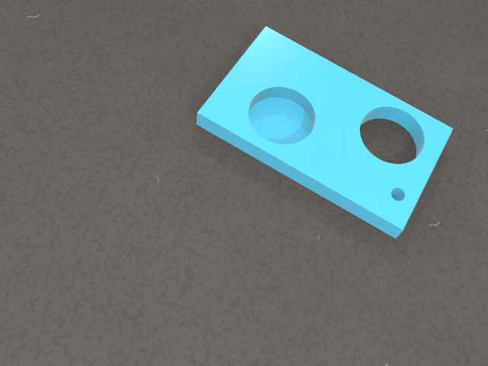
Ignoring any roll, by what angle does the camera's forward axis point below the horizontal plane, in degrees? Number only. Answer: 62
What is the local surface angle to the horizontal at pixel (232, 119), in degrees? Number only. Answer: 0
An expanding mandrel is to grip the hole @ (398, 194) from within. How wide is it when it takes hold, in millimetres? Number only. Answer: 6
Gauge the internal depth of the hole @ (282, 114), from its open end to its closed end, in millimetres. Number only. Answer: 8
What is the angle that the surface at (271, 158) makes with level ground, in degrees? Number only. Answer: 89
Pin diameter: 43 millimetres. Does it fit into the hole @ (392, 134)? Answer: No
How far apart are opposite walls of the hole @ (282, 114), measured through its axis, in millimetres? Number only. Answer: 31
